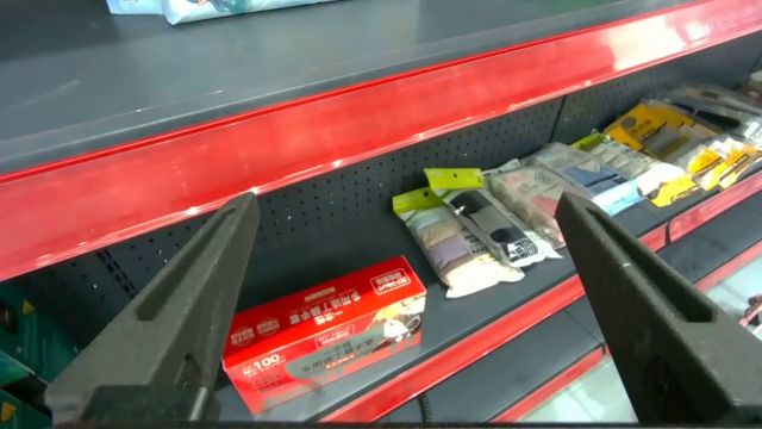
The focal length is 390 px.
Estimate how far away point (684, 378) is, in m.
0.074
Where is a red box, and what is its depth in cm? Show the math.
Location: (328, 328)
Edges: (226, 373), (423, 286)
Size in pixels = √((423 − 226)² + (373 − 286)²) = 215 px
True size ≈ 24.3 cm
Distance from the camera = focal length × true size / size in pixels = 390 × 24.3 / 215 = 44.1 cm
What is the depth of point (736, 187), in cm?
80.0
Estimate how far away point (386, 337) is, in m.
0.508
